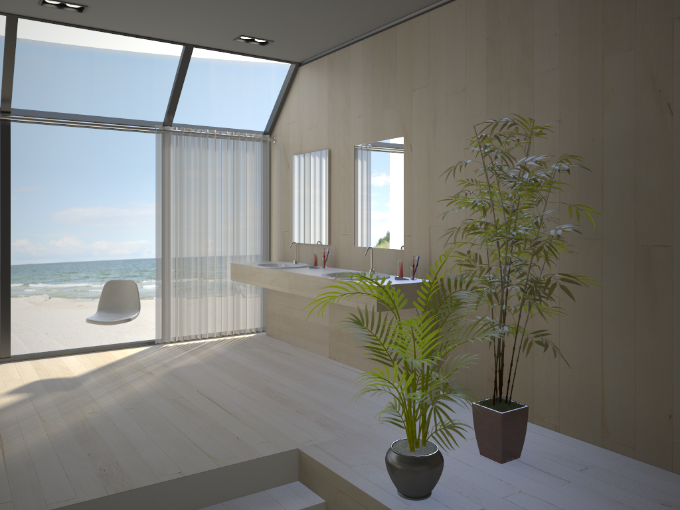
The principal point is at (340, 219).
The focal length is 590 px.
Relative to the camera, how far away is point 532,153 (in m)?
3.50

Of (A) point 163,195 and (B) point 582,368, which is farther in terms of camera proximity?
(A) point 163,195

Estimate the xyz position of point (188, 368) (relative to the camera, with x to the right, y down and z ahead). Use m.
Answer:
(-1.24, 1.21, 4.79)

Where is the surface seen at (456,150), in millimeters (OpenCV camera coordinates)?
(798, -475, 4027)

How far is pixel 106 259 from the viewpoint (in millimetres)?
14971

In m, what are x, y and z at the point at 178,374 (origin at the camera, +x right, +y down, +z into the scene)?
(-1.26, 1.21, 4.58)

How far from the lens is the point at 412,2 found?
4183 mm

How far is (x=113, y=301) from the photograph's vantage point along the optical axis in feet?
17.0

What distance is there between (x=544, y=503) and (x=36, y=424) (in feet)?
9.31

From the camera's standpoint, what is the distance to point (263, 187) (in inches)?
245

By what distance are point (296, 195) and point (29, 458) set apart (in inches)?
133

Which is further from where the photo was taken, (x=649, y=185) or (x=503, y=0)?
(x=503, y=0)

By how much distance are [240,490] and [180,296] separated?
303cm

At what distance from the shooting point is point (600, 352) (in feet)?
10.3

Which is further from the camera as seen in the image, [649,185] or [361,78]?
[361,78]

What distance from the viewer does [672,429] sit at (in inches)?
111

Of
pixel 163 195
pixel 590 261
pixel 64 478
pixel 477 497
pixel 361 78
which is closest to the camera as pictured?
pixel 477 497

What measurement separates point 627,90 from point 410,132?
1.71m

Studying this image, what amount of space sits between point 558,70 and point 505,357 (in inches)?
69.3

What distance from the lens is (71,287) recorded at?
14628 millimetres

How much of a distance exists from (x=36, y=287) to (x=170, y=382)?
11645mm

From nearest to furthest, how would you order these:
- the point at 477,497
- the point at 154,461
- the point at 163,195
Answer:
the point at 477,497, the point at 154,461, the point at 163,195

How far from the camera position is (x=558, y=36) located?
11.0 feet
